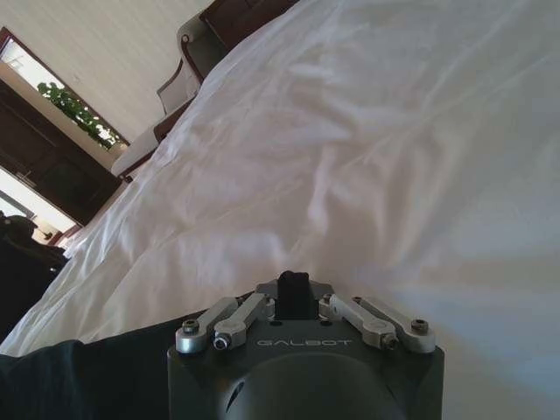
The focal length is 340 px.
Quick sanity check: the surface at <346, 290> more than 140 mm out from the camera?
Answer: Yes.
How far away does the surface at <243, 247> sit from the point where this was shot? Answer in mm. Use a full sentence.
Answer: The picture puts the surface at <243, 247> at a depth of 319 mm.
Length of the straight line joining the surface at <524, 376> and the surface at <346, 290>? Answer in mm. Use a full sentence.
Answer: Measured in 3D, the distance from the surface at <524, 376> to the surface at <346, 290> is 100 mm.
